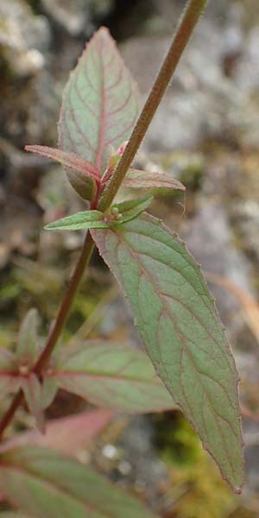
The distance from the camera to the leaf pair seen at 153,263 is 6.0 in.
